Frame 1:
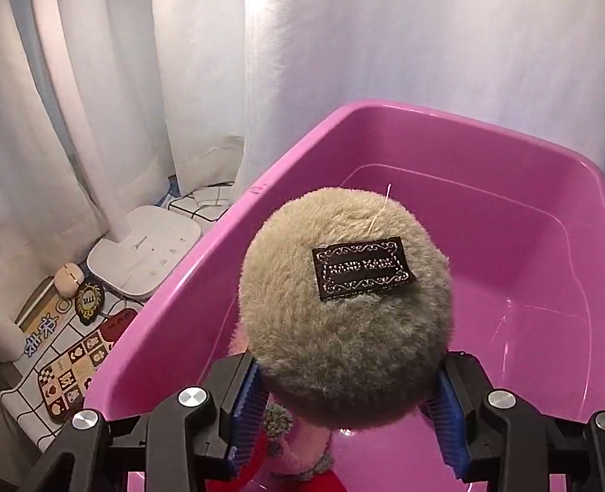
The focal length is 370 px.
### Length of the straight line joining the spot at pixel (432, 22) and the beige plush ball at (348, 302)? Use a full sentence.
As the crow flies, the spot at pixel (432, 22) to the beige plush ball at (348, 302) is 321 millimetres.

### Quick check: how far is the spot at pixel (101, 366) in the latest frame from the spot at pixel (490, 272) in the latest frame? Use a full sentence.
distance from the spot at pixel (101, 366) in the latest frame to the spot at pixel (490, 272) in the latest frame is roughly 373 millimetres

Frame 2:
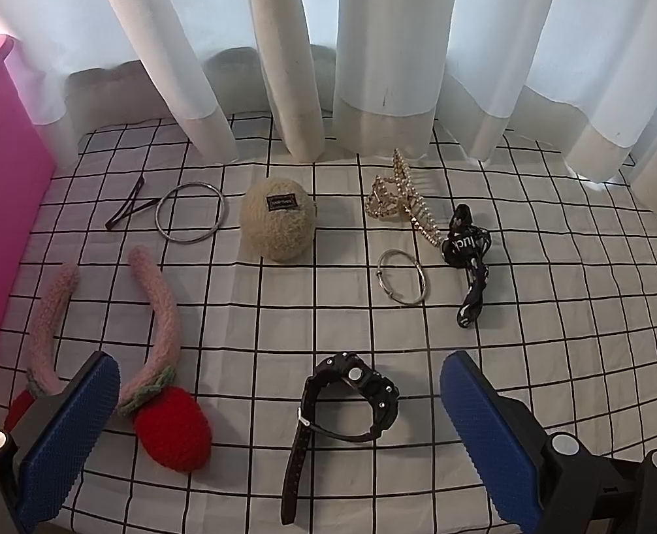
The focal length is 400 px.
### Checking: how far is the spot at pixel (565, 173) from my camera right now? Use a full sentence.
The distance from the camera to the spot at pixel (565, 173) comes out to 424 millimetres.

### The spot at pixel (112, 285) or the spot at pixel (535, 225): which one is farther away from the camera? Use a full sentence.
Checking the spot at pixel (112, 285) against the spot at pixel (535, 225), the farther from the camera turns out to be the spot at pixel (535, 225).

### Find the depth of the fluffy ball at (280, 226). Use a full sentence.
Looking through the camera, the fluffy ball at (280, 226) is about 329 millimetres away.

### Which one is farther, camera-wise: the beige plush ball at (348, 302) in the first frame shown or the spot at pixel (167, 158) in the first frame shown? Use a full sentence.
Between the spot at pixel (167, 158) in the first frame shown and the beige plush ball at (348, 302) in the first frame shown, the one that lies farther from the camera is the spot at pixel (167, 158) in the first frame shown.

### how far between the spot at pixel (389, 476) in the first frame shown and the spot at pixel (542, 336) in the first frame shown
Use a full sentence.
The segment joining the spot at pixel (389, 476) in the first frame shown and the spot at pixel (542, 336) in the first frame shown has a length of 177 millimetres.

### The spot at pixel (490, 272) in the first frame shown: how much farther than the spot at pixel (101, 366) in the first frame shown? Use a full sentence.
From the viewpoint, the spot at pixel (490, 272) in the first frame shown is farther than the spot at pixel (101, 366) in the first frame shown by approximately 214 millimetres.

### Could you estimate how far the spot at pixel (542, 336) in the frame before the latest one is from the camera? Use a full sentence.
The scene depth at the spot at pixel (542, 336) in the frame before the latest one is 265 millimetres.

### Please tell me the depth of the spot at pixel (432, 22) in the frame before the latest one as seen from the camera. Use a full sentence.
Measured from the camera, the spot at pixel (432, 22) in the frame before the latest one is 292 millimetres away.

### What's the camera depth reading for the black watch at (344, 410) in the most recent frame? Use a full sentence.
The z-distance from the camera to the black watch at (344, 410) in the most recent frame is 299 millimetres.

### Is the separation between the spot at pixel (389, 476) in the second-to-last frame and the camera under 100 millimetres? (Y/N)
N

